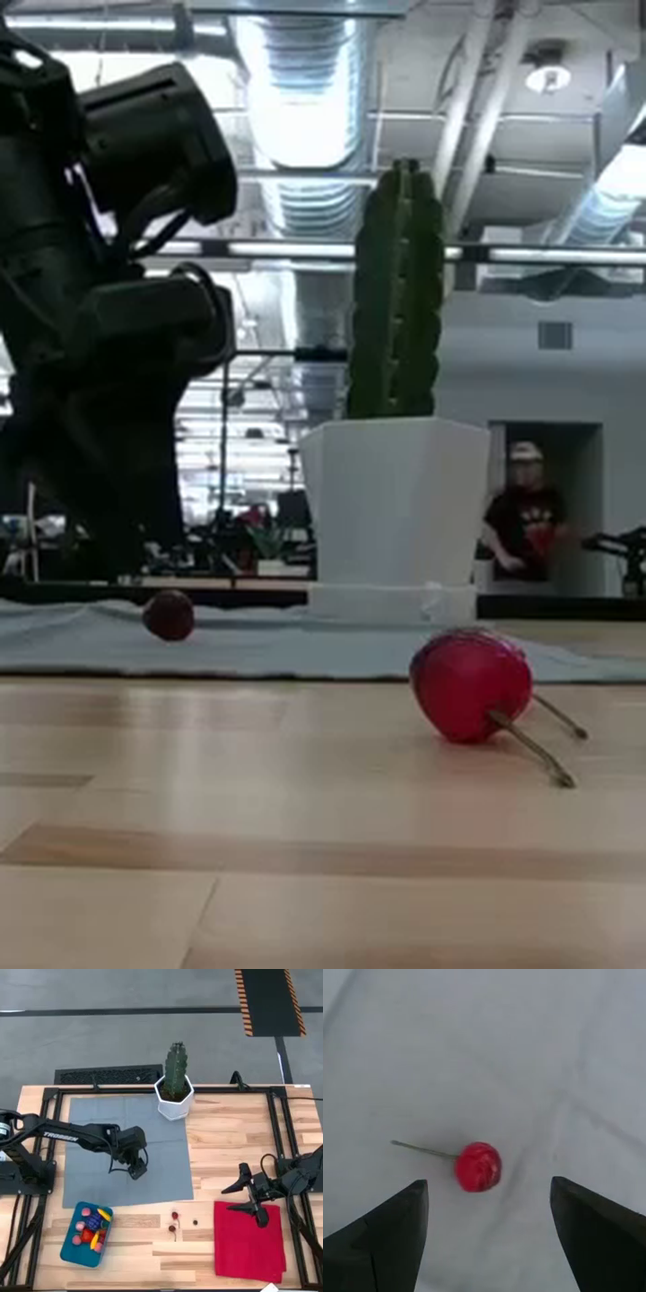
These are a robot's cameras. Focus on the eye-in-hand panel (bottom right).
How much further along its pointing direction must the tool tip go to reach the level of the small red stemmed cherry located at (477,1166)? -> 2.8 cm
